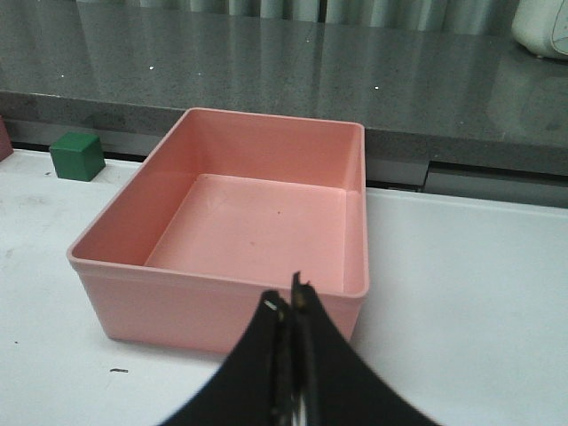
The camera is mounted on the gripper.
**Question:** Compute the depth of the spot at pixel <269, 161> in camera coordinates.
**Answer:** Looking through the camera, the spot at pixel <269, 161> is about 24.3 inches away.

**Question:** i need the depth for the spot at pixel <111, 234>
**Answer:** The distance from the camera to the spot at pixel <111, 234> is 16.0 inches.

**Question:** Looking at this photo, what's the depth of the spot at pixel <104, 245>?
**Answer:** Relative to the camera, the spot at pixel <104, 245> sits at a depth of 15.5 inches.

**Question:** the depth at the spot at pixel <396, 275>?
**Answer:** Along the camera's viewing axis, the spot at pixel <396, 275> is 19.3 inches out.

